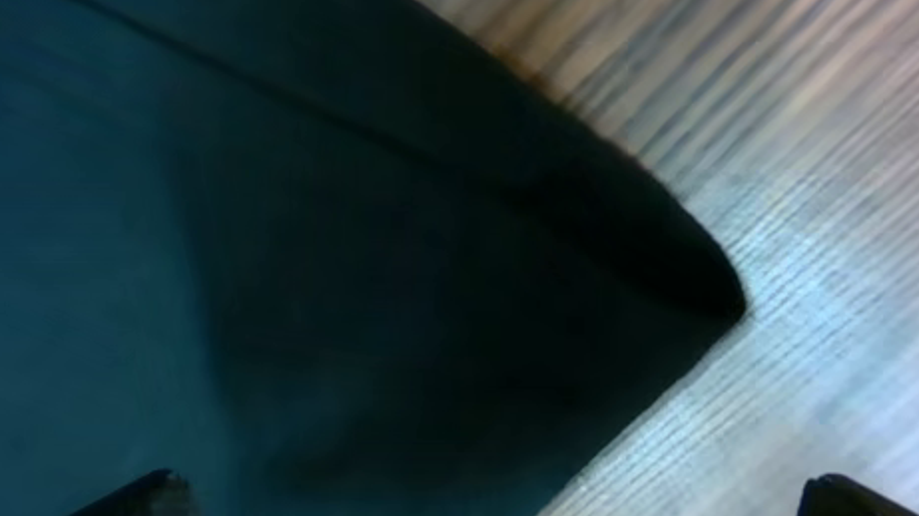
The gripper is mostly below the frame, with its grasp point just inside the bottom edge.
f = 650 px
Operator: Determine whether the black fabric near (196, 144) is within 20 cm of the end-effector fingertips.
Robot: yep
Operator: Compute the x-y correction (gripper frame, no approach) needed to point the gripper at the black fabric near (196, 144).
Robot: left 5.7 cm, then up 4.2 cm
